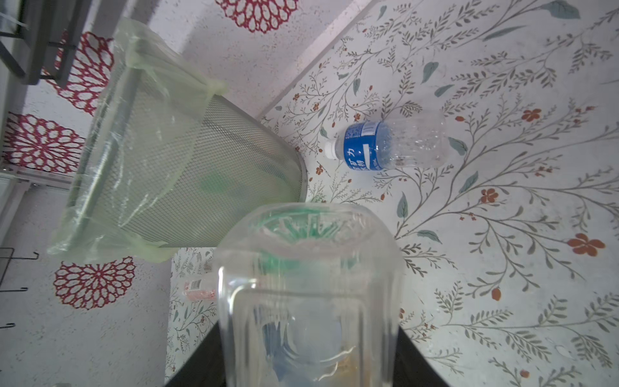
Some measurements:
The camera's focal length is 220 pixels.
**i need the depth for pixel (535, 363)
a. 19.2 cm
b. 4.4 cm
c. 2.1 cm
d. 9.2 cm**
a

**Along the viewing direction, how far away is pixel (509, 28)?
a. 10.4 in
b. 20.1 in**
a

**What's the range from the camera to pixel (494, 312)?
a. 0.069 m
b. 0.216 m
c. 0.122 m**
b

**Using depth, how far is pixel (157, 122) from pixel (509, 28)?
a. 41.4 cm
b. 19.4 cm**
a

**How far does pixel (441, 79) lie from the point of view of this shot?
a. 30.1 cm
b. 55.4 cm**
a

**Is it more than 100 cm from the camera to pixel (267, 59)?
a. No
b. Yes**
a

